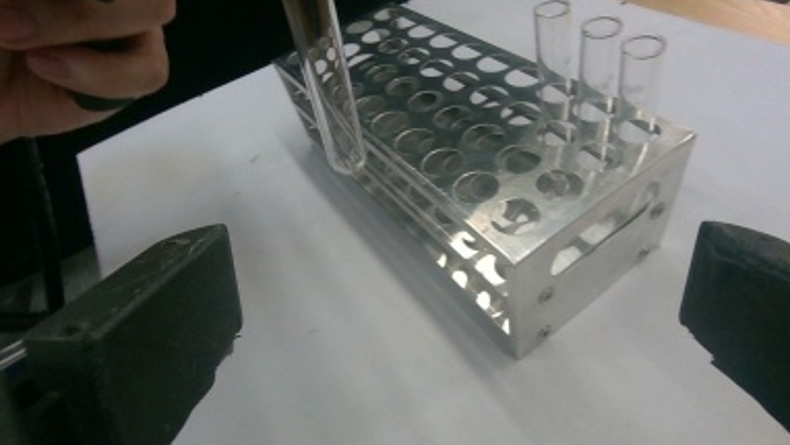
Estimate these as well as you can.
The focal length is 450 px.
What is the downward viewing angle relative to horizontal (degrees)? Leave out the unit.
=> 45
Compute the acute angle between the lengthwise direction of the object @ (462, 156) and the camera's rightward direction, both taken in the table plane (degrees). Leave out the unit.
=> 58
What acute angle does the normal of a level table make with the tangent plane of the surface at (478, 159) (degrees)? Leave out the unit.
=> 90
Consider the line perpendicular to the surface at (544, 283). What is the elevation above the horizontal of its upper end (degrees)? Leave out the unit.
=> 2
